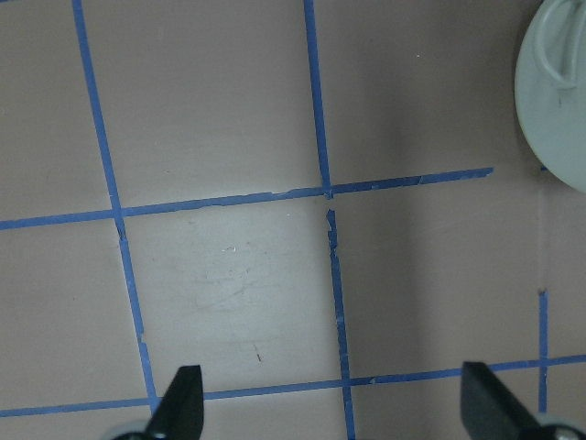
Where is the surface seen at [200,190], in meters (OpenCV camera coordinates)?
(-0.107, -0.032, 0.471)

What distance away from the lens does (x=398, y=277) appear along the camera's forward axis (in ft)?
1.61

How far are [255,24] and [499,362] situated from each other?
1.565ft

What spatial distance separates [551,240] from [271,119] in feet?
1.13

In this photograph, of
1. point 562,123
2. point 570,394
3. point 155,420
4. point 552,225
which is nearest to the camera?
point 155,420

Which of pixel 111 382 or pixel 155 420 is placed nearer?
pixel 155 420

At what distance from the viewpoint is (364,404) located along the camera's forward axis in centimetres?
52.3

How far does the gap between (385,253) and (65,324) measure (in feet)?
1.27

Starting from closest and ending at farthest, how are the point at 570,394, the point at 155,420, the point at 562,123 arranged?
1. the point at 155,420
2. the point at 562,123
3. the point at 570,394

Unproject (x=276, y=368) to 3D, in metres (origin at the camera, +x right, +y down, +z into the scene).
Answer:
(-0.024, 0.182, 0.514)

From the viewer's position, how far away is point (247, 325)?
503 millimetres

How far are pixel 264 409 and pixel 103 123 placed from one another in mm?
385

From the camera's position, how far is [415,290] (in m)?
0.49

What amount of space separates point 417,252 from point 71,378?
44.5cm

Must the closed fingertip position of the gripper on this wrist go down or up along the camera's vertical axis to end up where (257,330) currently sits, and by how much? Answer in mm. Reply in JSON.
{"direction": "down", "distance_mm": 74}

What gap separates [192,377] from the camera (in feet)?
0.45

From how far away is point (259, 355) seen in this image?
51.0 centimetres

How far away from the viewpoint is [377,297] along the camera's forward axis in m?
0.49

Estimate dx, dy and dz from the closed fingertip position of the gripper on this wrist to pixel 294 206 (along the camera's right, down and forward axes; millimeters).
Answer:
(-15, -72, 314)

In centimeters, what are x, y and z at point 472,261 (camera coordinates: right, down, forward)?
(20.2, 4.9, 48.6)

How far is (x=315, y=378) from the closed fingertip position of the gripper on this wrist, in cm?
38.1

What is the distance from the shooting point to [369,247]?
483 mm

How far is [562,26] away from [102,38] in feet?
1.50

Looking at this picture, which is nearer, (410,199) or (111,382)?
(410,199)

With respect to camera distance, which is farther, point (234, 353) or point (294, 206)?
point (234, 353)

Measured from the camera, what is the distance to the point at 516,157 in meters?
0.46

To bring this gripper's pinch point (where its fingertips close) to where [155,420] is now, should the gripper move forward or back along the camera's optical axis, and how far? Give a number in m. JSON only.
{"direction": "back", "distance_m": 0.048}
